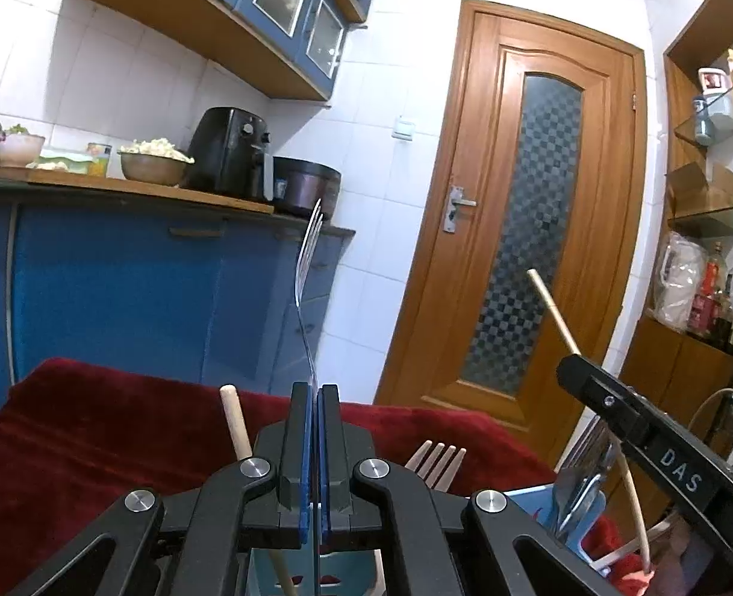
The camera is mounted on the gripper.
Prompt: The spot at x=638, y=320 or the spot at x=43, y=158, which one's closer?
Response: The spot at x=43, y=158.

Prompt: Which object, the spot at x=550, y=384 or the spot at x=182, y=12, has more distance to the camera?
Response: The spot at x=550, y=384.

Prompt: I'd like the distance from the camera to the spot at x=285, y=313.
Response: 1155 millimetres.

